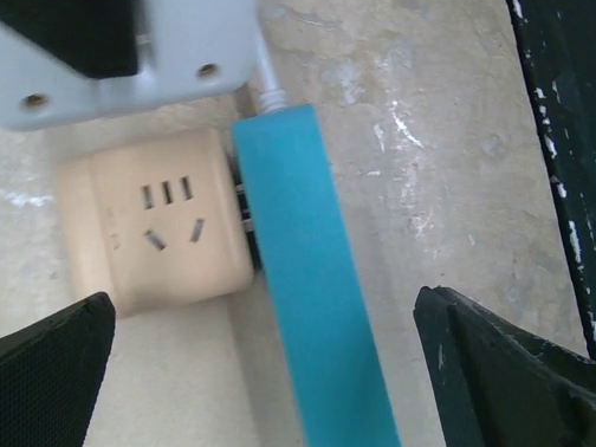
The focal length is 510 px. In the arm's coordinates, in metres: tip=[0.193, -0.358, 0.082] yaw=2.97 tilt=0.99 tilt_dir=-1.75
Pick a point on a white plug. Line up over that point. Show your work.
White plug: pixel (159, 252)
Spot straight below the gripper: (275, 297)
Gap right in the picture ≈ -0.038 m
Gap up in the picture ≈ 0.014 m
Picture right, in the arm's axes = (cos(yaw), sin(yaw)) = (cos(2.97), sin(2.97)) = (-0.985, 0.171)
Picture up, in the arm's axes = (-sin(yaw), cos(yaw)) = (-0.171, -0.985)
Move = gap right × picture right + gap up × picture up = -0.038 × (-0.985, 0.171) + 0.014 × (-0.171, -0.985) = (0.035, -0.020) m
Target = tip + move = (0.193, -0.358) + (0.035, -0.020) = (0.228, -0.378) m
Distance to move = √(0.035² + (-0.020)²) = 0.040 m
Lined up before the move (within 0.02 m)? 0.040 ≥ 0.02, so no
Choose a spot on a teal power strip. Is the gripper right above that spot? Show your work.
Teal power strip: pixel (332, 363)
Spot straight below the gripper: (275, 297)
Gap right in the picture ≈ 0.019 m
Gap up in the picture ≈ -0.022 m
Picture right, in the arm's axes = (cos(yaw), sin(yaw)) = (cos(2.97), sin(2.97)) = (-0.985, 0.171)
Picture up, in the arm's axes = (-sin(yaw), cos(yaw)) = (-0.171, -0.985)
Move = gap right × picture right + gap up × picture up = 0.019 × (-0.985, 0.171) + (-0.022) × (-0.171, -0.985) = (-0.015, 0.025) m
Target = tip + move = (0.193, -0.358) + (-0.015, 0.025) = (0.178, -0.333) m
Distance to move = √((-0.015)² + 0.025²) = 0.029 m
Lined up (within 0.02 m)? 0.029 ≥ 0.02, so no
